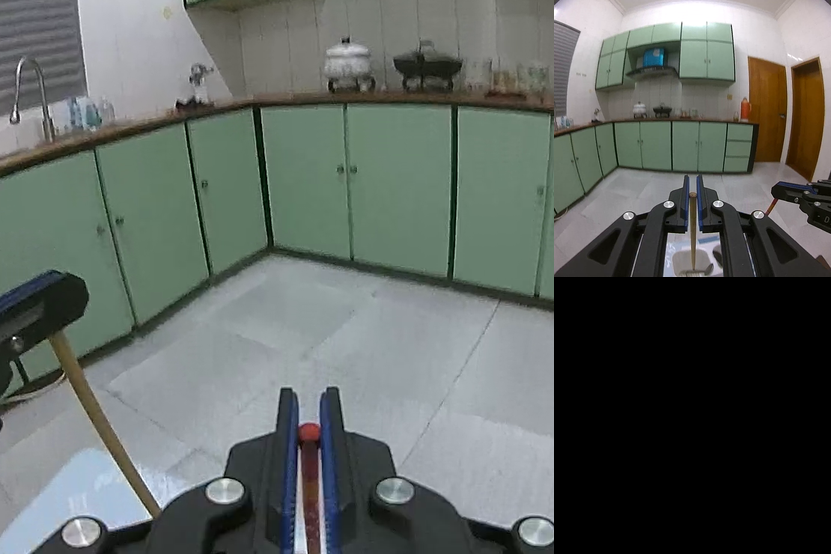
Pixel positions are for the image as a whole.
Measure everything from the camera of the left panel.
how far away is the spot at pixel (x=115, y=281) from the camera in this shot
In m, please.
The spot at pixel (x=115, y=281) sits about 1.622m away.

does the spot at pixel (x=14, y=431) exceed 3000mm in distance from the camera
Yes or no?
No

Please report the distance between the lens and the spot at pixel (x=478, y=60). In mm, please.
The depth is 1473mm.

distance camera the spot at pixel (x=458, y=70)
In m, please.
I'd say 1.691m.

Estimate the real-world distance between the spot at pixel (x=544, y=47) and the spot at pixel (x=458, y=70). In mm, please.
Looks like 444mm.

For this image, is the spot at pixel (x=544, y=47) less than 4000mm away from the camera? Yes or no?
Yes

